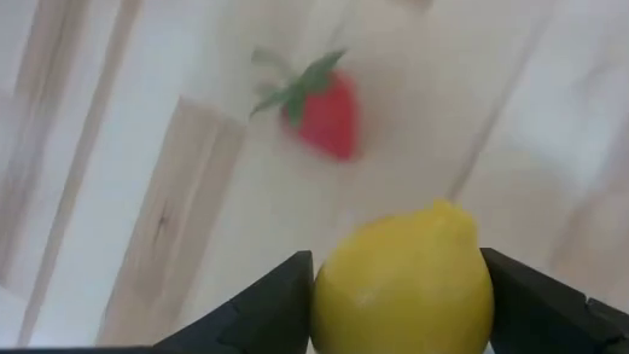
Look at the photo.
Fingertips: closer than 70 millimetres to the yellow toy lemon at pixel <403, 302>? Yes
